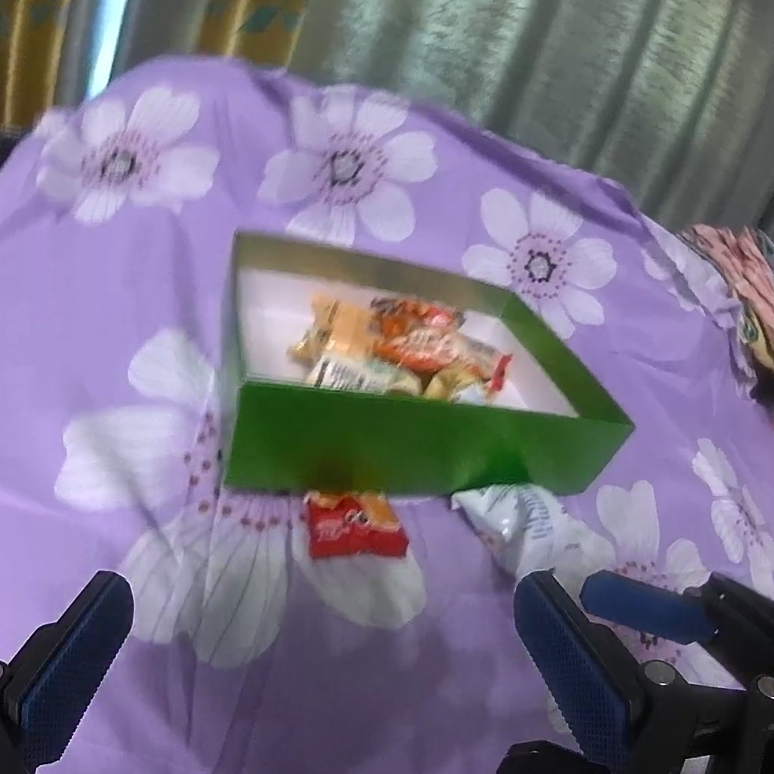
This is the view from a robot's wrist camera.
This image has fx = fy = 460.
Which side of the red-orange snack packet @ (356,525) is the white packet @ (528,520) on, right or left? right
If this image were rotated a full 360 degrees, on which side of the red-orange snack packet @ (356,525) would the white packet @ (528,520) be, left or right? right
